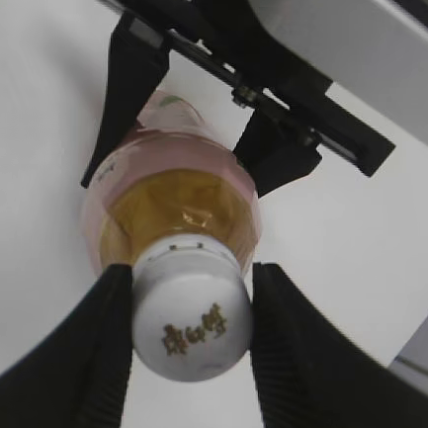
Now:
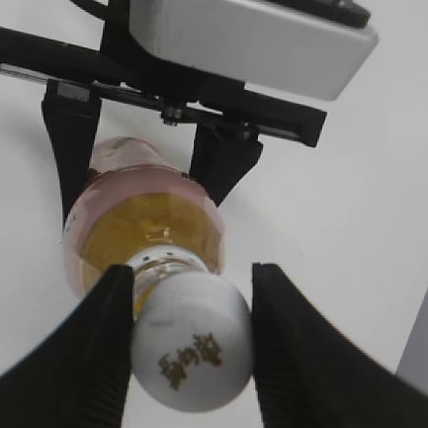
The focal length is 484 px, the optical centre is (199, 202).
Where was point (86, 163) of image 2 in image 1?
[137, 113]
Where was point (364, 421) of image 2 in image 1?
on the gripper
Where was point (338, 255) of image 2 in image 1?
[339, 295]
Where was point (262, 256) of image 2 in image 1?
hidden
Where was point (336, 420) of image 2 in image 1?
on the gripper
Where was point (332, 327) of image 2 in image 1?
on the gripper
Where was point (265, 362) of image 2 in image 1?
on the gripper
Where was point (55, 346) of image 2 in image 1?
on the gripper
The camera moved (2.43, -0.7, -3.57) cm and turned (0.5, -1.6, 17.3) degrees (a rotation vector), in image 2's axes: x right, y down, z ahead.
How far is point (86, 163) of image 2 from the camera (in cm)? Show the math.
In image 1: (137, 113)
Lens distortion: small
With the camera's turn undone = (137, 113) rotated by (-0.5, 1.6, -17.3) degrees = (128, 138)
Disparity in x = 128 - 86 = 42 px
Pixels from centre = 128 - 199 = -71 px
Depth = (focal length × move right - pixels from centre × move ahead) / disparity = (484 × 2.43 - (-71) × (-3.57)) / 42 = (1176.12 - 253.47) / 42 = 922.65 / 42 = 22.0 cm
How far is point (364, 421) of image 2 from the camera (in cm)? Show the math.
In image 1: it moves with the camera, so can't triangulate
Depth ≈ 6.2 cm
